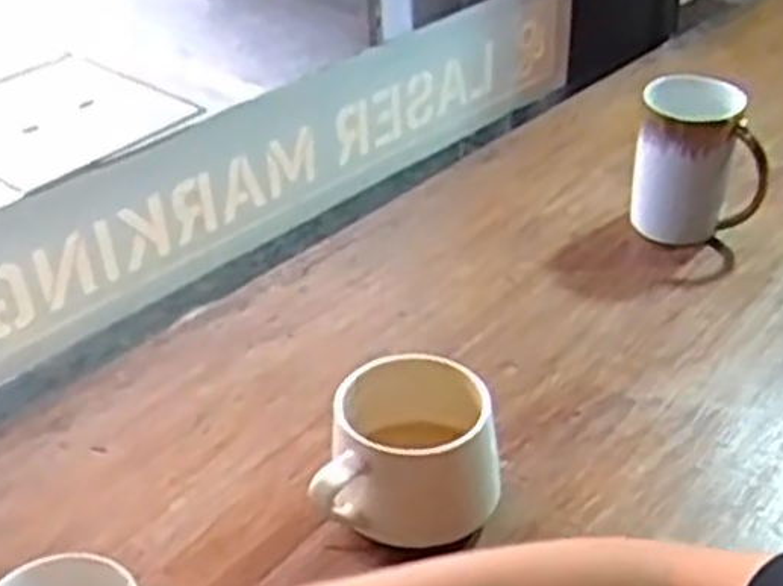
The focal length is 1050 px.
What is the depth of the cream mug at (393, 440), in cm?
54.8
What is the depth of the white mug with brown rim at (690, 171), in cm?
77.7
